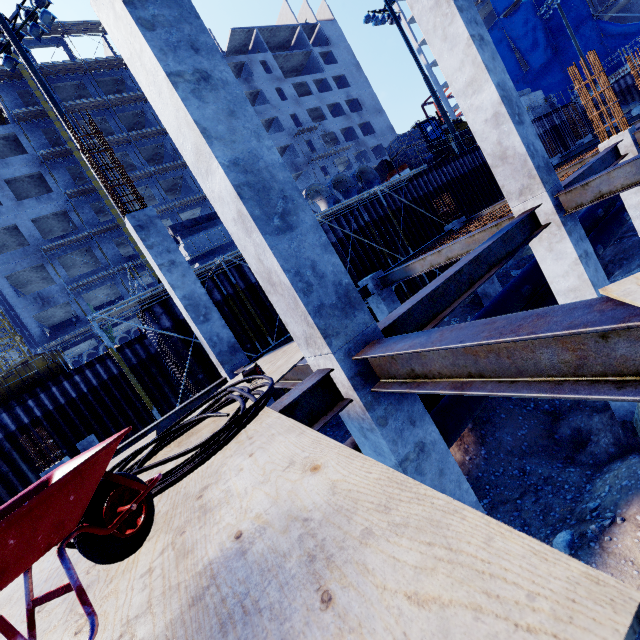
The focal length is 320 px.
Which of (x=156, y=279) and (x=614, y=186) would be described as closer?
(x=614, y=186)

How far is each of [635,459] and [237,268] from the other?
39.5ft

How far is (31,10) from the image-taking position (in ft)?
38.1

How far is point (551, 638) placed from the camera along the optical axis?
510 mm

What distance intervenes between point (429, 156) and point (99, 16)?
21.2m

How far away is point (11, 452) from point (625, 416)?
21.9 meters

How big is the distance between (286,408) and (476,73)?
6.08 m

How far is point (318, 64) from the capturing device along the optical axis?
161ft

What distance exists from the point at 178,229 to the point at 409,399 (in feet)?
50.4

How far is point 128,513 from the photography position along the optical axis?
5.04 feet

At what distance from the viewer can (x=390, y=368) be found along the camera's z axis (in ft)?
9.50

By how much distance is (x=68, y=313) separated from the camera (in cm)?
3400

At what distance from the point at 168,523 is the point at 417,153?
21638 millimetres

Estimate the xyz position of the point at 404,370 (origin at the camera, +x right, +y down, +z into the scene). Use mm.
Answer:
(727, 435, 2754)

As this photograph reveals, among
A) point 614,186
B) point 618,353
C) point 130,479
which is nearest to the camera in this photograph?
point 618,353

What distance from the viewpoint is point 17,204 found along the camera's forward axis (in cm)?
2883

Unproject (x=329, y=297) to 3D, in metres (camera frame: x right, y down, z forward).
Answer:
(0.09, -0.21, 3.02)

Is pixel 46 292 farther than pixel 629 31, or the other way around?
pixel 629 31

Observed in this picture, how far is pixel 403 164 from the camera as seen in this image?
18.9m

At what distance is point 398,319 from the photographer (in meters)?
3.73

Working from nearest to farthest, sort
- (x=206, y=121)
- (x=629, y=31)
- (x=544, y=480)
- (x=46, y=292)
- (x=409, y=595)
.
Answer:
(x=409, y=595) → (x=206, y=121) → (x=544, y=480) → (x=46, y=292) → (x=629, y=31)

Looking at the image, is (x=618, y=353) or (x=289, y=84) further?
(x=289, y=84)

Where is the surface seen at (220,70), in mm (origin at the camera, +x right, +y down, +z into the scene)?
(-902, -2263, 2902)
